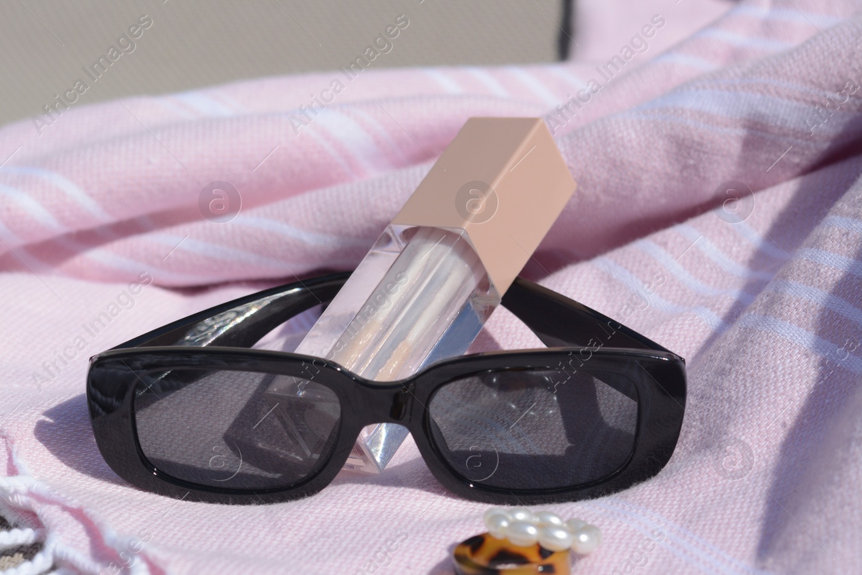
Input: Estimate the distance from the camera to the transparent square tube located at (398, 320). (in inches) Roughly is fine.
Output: Approximately 12 inches.
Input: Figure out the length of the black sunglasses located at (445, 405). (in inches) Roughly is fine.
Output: Approximately 5 inches.
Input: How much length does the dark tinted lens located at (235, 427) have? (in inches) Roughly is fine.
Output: Approximately 2 inches.
